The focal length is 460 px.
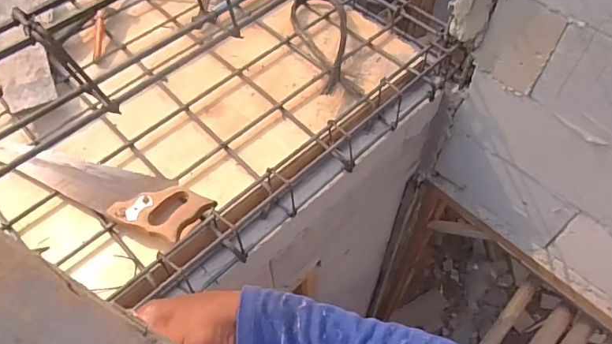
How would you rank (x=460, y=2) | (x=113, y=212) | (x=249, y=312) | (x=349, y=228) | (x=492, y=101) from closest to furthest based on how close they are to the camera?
(x=249, y=312) < (x=113, y=212) < (x=460, y=2) < (x=492, y=101) < (x=349, y=228)

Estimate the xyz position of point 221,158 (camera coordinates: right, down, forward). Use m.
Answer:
(-0.181, -0.027, 0.966)

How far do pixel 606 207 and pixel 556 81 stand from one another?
1.040ft

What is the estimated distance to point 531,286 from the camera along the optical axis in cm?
149.4

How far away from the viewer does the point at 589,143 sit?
969mm

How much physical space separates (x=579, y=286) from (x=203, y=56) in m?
1.118

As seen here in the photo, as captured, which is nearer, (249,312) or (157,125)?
(249,312)

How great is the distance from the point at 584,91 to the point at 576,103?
0.110 ft

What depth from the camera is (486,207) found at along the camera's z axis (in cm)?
127.4

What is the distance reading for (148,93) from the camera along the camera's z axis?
3.469 feet

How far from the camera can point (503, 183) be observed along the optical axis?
3.935 feet

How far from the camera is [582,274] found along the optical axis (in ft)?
3.837

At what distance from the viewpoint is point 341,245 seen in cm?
133.9

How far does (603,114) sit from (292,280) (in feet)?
2.588

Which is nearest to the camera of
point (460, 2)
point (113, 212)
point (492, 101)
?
point (113, 212)

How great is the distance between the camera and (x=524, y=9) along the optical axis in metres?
0.899

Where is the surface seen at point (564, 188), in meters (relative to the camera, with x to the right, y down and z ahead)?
(0.599, 0.040, 1.087)

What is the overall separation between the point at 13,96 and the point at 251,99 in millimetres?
513

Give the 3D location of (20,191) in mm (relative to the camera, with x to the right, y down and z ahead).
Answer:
(-596, 41, 933)

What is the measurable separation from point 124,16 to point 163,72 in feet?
0.736

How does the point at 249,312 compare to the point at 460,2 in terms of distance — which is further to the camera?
the point at 460,2

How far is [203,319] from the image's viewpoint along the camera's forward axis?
13.66 inches

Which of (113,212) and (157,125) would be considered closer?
(113,212)
